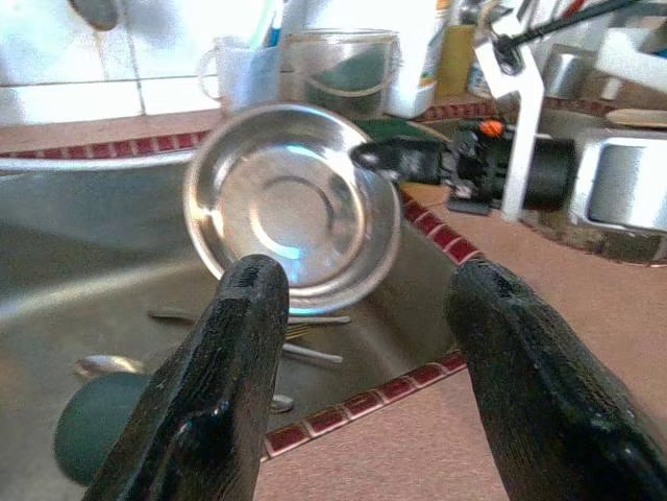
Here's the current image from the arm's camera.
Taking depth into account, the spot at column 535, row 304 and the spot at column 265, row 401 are 5.4 cm apart.
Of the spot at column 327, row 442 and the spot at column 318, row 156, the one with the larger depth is the spot at column 318, row 156.
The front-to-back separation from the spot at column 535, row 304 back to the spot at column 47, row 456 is 23.8 cm.
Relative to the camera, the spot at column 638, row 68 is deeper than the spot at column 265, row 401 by 52.6 cm.
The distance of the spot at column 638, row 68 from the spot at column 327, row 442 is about 69.8 cm.
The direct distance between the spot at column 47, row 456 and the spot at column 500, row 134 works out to 38.5 cm.
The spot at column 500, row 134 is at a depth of 22.3 cm.
